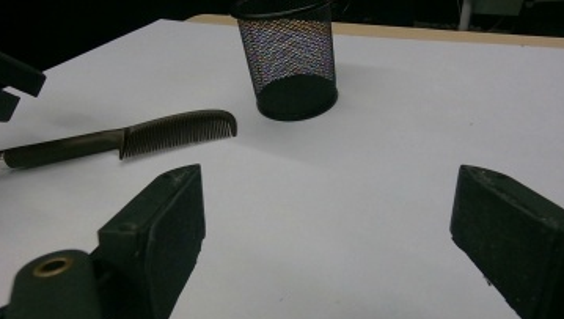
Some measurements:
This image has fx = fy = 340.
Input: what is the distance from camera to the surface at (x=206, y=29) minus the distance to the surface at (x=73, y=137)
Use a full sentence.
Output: The front-to-back separation from the surface at (x=73, y=137) back to the surface at (x=206, y=29) is 245 millimetres.
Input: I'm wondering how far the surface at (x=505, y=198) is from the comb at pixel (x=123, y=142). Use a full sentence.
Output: A straight line from the comb at pixel (x=123, y=142) to the surface at (x=505, y=198) would be 319 millimetres long.
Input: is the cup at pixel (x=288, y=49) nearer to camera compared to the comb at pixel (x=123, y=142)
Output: Yes
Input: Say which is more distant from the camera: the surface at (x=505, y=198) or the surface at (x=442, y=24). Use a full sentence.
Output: Of the two, the surface at (x=505, y=198) and the surface at (x=442, y=24), the farther is the surface at (x=442, y=24).
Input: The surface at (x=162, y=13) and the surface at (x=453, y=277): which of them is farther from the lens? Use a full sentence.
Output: Looking at the surface at (x=162, y=13) and the surface at (x=453, y=277), the one further back is the surface at (x=162, y=13).
